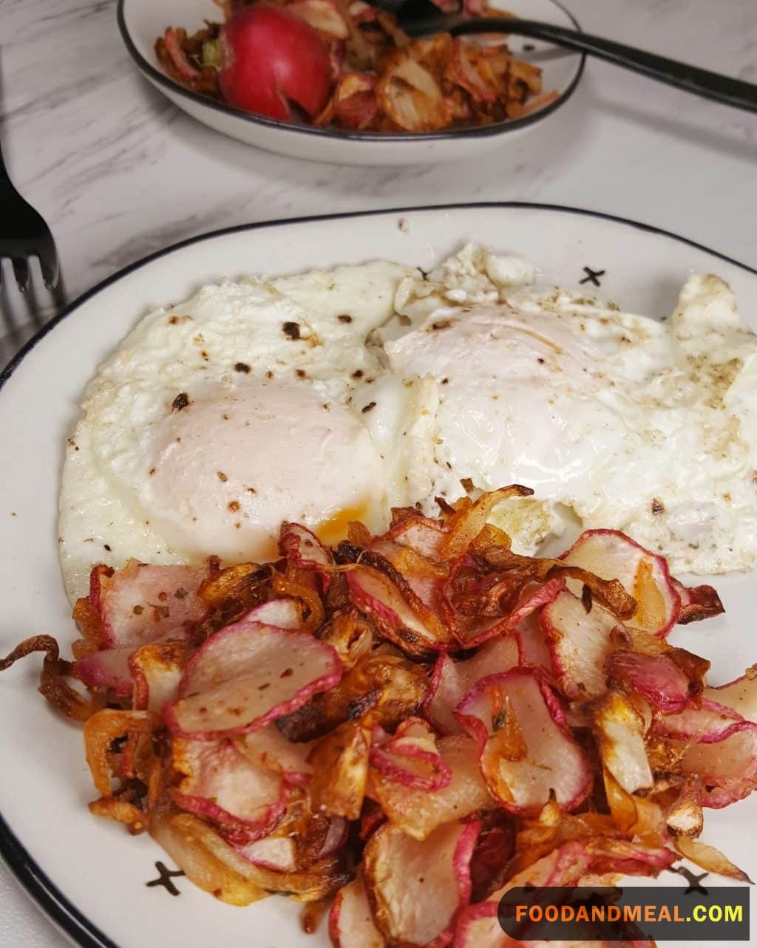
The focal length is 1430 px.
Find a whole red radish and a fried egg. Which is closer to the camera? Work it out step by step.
Whole red radish: pixel (273, 63), depth: about 42.7 cm
Fried egg: pixel (235, 425), depth: about 33.4 cm
Compare the depths: 33.4 < 42.7
Closer to the camera: fried egg
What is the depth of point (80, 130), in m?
0.460
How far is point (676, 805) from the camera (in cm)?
27.1
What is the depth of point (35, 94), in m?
0.469
